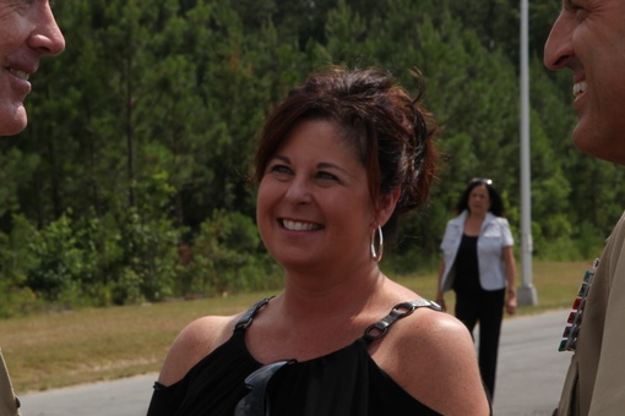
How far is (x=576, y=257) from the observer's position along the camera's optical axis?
4565cm

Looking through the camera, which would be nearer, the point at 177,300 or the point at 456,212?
the point at 456,212

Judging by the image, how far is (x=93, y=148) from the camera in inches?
1165

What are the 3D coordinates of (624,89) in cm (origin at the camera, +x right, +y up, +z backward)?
(54, 21, -229)

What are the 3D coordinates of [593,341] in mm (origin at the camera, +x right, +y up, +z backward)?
(451, -215, -2100)

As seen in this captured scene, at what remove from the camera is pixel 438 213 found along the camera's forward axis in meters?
37.6

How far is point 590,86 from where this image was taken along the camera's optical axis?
7.76ft

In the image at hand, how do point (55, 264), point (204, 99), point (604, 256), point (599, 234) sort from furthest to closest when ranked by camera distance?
point (599, 234)
point (204, 99)
point (55, 264)
point (604, 256)

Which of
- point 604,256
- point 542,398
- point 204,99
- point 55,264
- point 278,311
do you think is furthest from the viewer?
point 204,99

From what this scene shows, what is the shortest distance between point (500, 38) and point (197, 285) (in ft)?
153

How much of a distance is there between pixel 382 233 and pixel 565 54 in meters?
1.21

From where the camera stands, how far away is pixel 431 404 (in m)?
2.96

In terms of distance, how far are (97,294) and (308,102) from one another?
23911 millimetres

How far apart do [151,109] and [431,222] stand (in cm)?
1048

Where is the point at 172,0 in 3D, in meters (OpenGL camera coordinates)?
(-3.26, 4.82, -30.29)

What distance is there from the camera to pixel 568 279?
33.8m

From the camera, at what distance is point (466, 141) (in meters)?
35.4

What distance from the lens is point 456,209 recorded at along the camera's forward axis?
39.5ft

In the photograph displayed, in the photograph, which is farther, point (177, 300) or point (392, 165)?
point (177, 300)

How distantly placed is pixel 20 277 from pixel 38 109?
14.0ft

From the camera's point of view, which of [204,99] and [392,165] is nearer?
[392,165]

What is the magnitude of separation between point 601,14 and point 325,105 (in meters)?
1.20

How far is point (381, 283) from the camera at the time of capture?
3.39 m
